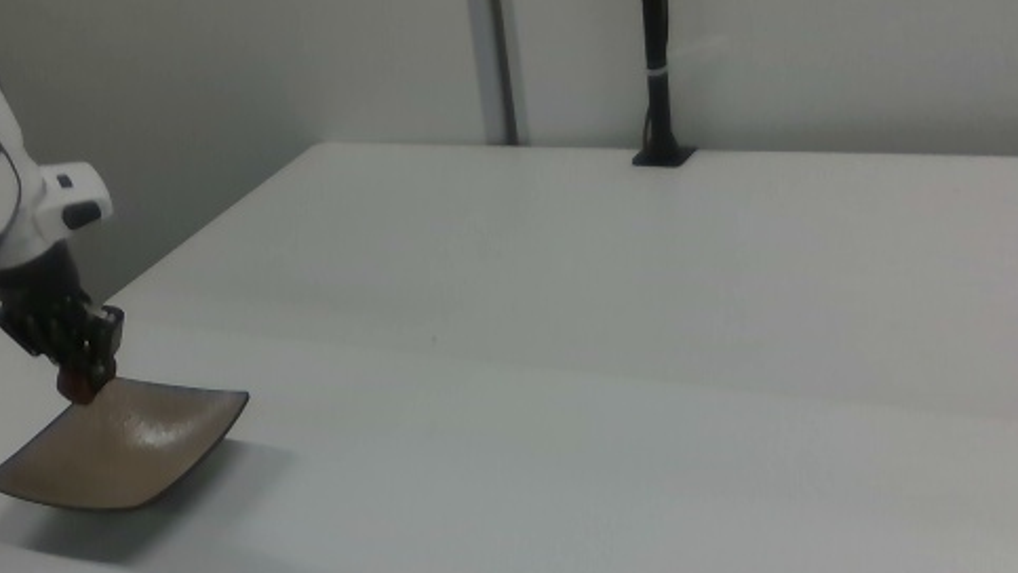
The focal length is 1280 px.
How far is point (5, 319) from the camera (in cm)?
119.4
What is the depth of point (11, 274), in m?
1.10
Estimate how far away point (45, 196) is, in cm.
108.0
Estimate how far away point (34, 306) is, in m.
1.12
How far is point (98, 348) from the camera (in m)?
1.18
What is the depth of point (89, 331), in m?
1.19
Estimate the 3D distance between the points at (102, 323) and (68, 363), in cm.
10.1
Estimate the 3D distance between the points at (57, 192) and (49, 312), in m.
0.13
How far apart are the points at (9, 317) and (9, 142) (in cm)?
21.9
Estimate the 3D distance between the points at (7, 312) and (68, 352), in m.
0.07
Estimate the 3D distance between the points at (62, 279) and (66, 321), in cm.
5.2
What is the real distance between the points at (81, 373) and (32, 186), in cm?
24.0
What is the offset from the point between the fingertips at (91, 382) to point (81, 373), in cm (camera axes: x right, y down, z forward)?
-1.1, -0.8, 0.4
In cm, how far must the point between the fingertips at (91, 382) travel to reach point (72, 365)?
2.5
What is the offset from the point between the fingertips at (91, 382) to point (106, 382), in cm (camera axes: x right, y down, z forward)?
1.9, 0.1, -2.1
